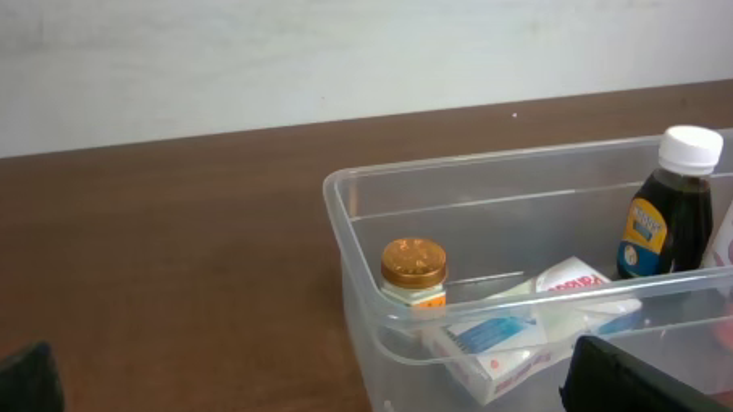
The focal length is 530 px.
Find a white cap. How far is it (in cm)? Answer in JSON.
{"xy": [691, 142], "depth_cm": 30.8}
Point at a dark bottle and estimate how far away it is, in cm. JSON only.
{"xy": [665, 236], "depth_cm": 32.6}
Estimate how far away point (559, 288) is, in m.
0.313
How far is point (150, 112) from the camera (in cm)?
60.2
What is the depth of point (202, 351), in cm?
32.9
